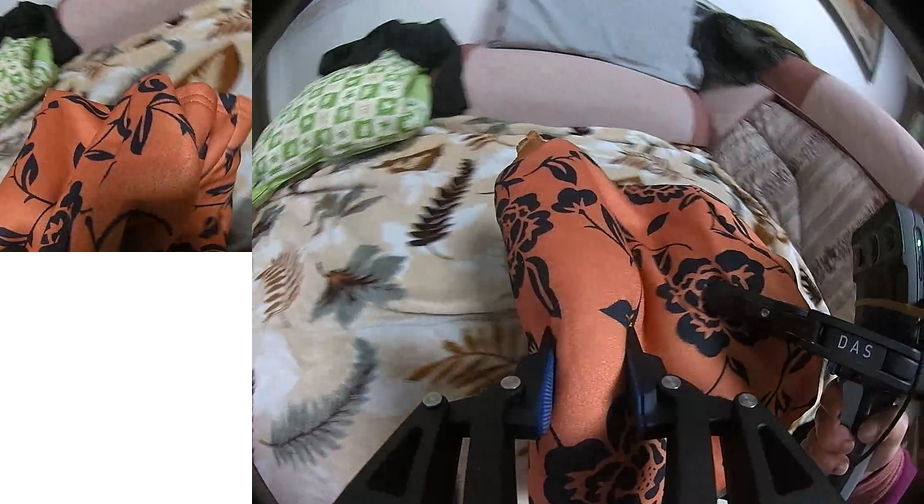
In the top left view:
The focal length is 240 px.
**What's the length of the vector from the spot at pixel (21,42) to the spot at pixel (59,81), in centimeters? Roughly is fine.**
19

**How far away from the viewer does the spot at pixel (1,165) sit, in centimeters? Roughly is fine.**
54

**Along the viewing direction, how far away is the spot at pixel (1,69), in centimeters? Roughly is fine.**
60

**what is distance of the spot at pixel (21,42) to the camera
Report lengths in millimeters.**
662

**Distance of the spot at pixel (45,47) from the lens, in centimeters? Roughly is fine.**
69

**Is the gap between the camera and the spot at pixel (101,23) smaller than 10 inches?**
no

